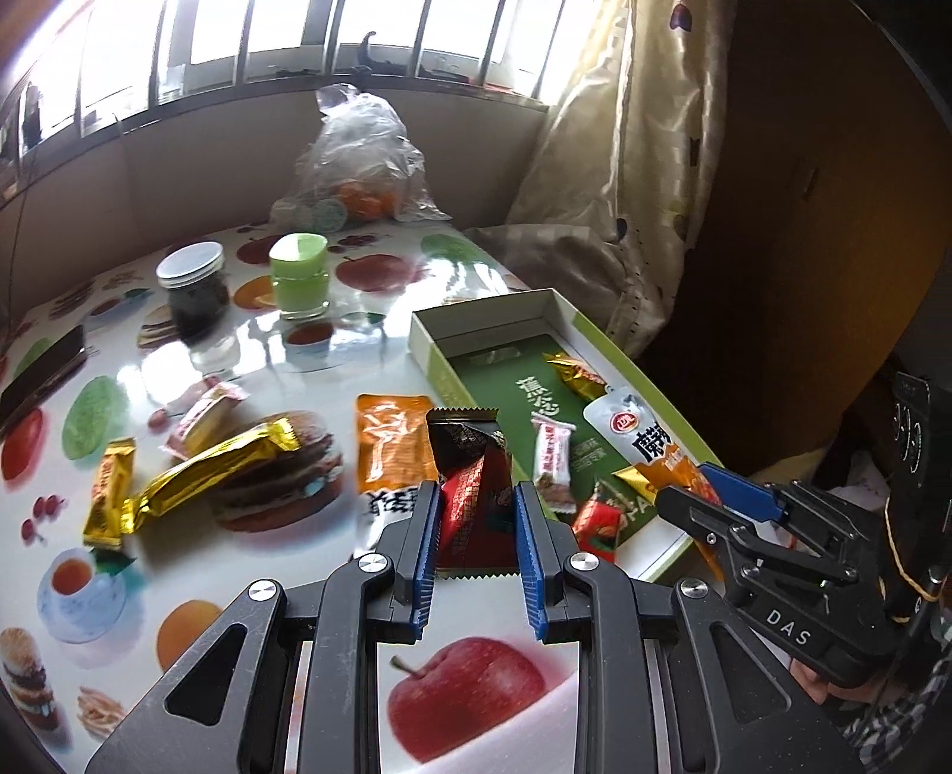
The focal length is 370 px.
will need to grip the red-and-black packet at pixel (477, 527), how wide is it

22 millimeters

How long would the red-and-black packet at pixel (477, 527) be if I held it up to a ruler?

55 millimeters

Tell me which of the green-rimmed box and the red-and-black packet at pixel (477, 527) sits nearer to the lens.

The red-and-black packet

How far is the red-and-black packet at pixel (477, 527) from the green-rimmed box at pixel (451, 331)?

214 millimeters

